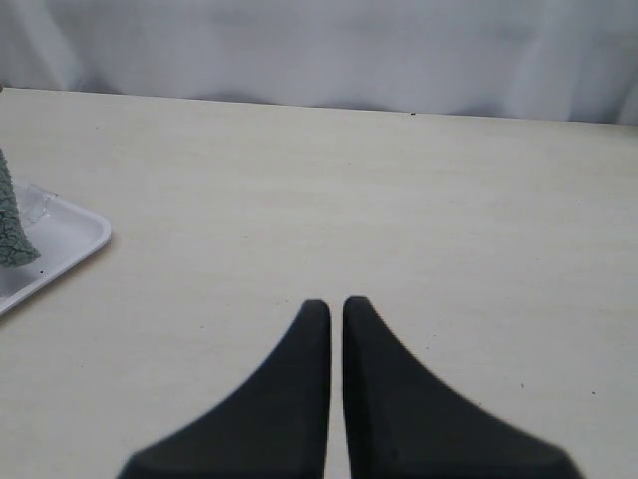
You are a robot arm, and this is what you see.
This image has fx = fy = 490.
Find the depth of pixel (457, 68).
66.1 cm.
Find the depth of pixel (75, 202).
47.3 cm.
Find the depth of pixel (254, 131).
62.8 cm.
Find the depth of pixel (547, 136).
66.8 cm.
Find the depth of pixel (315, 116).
67.8 cm.
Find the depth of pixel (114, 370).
32.4 cm.
